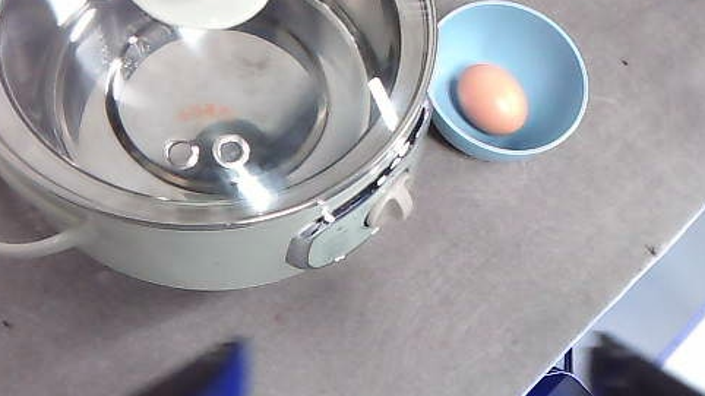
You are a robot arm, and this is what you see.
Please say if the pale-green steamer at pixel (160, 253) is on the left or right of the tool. left
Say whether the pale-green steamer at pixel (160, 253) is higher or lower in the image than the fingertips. higher
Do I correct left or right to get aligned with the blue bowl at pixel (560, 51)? right
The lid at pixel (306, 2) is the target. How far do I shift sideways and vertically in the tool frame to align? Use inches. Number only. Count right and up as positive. -3.0, 2.1
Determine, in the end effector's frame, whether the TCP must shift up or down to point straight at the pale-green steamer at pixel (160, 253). down
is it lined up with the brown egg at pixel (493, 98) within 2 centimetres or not no
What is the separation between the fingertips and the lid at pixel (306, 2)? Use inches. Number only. 14.8
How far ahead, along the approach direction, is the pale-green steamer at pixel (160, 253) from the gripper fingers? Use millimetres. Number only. 195
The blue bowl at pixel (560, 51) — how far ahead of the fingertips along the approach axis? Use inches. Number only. 14.6
